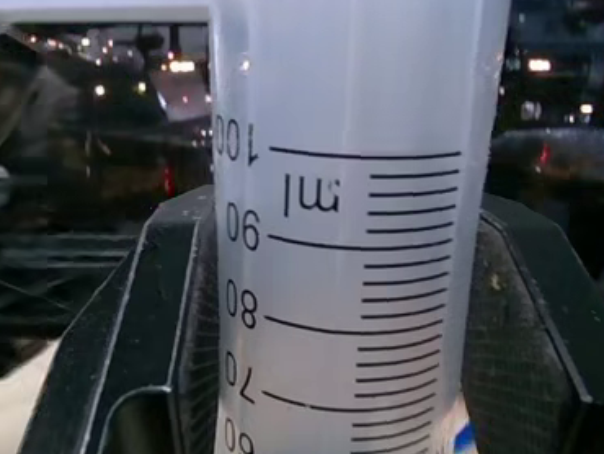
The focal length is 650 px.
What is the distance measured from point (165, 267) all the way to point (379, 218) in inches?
0.93

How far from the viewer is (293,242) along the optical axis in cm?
7.0

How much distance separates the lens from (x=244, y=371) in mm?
79

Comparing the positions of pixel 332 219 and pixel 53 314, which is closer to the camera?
pixel 332 219

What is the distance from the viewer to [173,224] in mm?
78

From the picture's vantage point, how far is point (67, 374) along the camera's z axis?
6.0cm

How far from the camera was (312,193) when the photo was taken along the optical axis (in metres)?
0.068

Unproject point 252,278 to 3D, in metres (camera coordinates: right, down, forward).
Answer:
(-0.006, 0.006, 0.074)

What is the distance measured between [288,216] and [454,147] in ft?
0.062

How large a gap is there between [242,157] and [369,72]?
17 millimetres

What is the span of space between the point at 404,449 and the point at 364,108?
41 millimetres

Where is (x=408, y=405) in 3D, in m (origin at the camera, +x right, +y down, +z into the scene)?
(0.012, 0.020, 0.077)

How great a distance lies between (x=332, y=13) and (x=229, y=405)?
0.049 meters

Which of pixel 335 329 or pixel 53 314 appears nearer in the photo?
pixel 335 329

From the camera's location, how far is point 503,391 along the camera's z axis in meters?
0.074

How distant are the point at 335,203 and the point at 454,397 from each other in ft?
0.108

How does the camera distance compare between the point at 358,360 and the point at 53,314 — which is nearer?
the point at 358,360

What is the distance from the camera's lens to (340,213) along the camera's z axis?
6.8cm

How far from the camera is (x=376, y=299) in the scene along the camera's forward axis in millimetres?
71

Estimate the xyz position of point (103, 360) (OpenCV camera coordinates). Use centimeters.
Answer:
(-1.9, 1.3, 6.1)

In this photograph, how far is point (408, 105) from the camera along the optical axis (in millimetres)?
66
